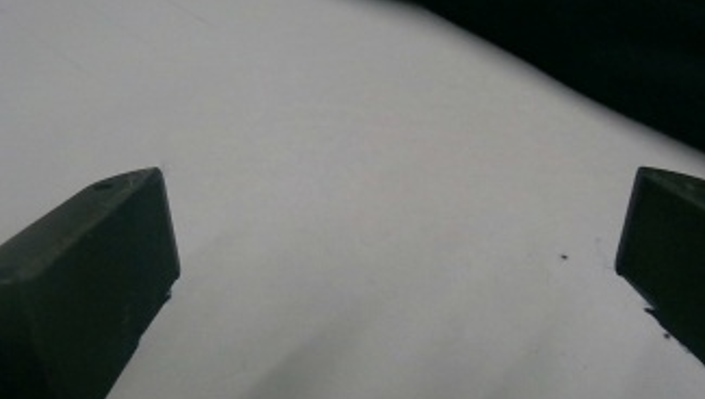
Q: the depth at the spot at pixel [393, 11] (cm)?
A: Somewhere near 25.3 centimetres.
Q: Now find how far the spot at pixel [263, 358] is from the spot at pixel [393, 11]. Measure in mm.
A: 199 millimetres
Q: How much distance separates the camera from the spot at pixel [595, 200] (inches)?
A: Roughly 6.6 inches.
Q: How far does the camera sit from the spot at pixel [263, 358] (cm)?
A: The spot at pixel [263, 358] sits about 11.9 centimetres away.
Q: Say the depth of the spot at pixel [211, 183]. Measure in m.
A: It's 0.159 metres away.
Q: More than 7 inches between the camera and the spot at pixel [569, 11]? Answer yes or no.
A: Yes
